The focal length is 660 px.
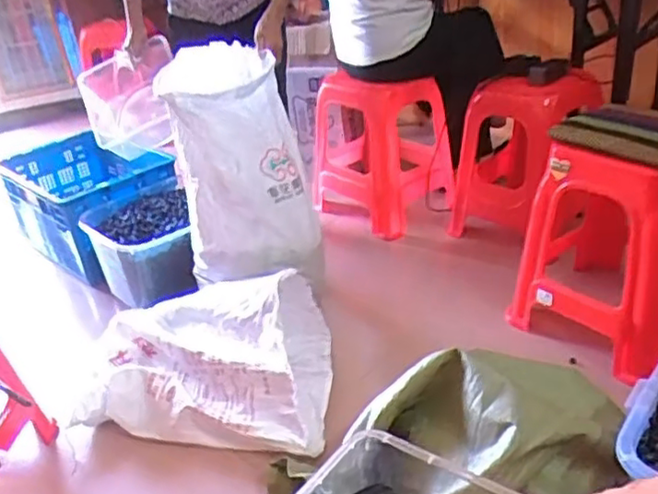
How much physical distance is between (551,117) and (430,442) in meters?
1.126

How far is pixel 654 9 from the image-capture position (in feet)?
7.315

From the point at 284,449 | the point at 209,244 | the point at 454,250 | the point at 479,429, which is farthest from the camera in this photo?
the point at 454,250

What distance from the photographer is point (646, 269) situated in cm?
141.6

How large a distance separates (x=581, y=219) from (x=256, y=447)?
39.52 inches

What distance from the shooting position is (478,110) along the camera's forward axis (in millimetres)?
1893

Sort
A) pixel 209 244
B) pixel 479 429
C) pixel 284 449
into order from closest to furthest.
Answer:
1. pixel 479 429
2. pixel 284 449
3. pixel 209 244

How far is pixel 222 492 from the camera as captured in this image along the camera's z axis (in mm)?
1273

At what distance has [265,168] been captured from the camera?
1437 millimetres

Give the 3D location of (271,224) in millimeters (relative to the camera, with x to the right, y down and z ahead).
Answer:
(-127, -50, 1458)

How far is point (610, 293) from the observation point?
202.8 cm

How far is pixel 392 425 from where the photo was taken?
1.130 m

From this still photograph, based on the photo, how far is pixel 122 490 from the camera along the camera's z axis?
1.287 meters

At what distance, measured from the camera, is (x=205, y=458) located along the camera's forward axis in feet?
4.610

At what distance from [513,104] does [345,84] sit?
1.780 feet

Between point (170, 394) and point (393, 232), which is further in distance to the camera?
point (393, 232)

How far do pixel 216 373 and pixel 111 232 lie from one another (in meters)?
0.571

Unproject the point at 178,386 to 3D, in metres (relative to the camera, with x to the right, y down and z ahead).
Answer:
(-0.321, 0.297, 1.412)

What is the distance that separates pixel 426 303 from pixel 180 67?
2.925ft

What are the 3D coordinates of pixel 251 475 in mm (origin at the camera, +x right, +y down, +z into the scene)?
(-161, 473, 1375)

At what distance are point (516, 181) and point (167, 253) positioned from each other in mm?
1055

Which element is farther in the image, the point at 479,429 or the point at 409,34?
the point at 409,34

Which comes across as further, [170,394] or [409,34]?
[409,34]
